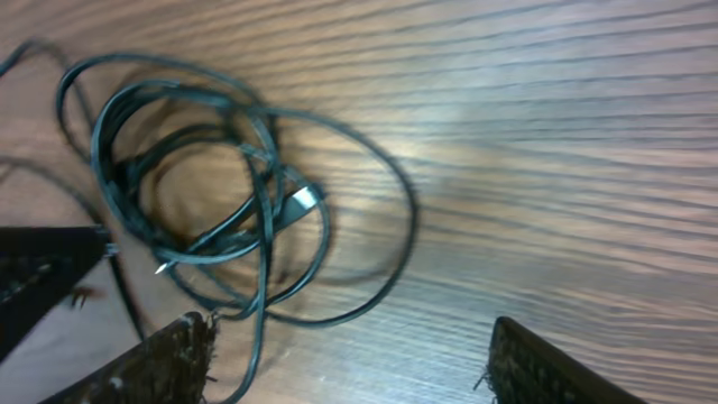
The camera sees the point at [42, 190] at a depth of 26.7cm.
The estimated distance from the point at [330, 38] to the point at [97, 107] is 17.0cm.
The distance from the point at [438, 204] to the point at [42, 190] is 28.6cm.
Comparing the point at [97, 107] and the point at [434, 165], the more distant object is the point at [97, 107].
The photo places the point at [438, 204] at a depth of 18.4cm.
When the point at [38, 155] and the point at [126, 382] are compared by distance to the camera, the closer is the point at [126, 382].
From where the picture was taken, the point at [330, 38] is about 19.0cm away.
